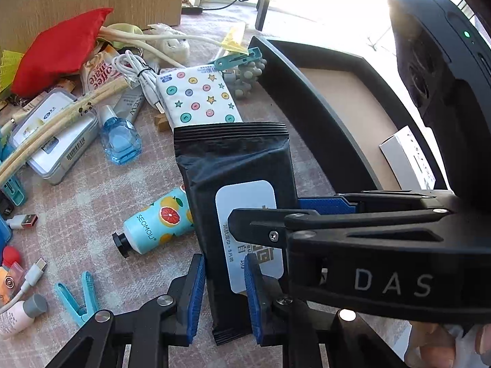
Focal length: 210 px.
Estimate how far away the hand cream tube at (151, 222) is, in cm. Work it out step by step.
Physical span ≈ 2.6 cm
Opposite edges: (145, 209), (162, 243)
Span in pixels = √((162 - 145)² + (243 - 209)²) = 38 px
Distance = focal length × physical span / span in pixels = 210 × 2.6 / 38 = 14.4 cm
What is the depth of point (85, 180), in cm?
14.6
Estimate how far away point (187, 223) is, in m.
0.14
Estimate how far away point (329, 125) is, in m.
0.17
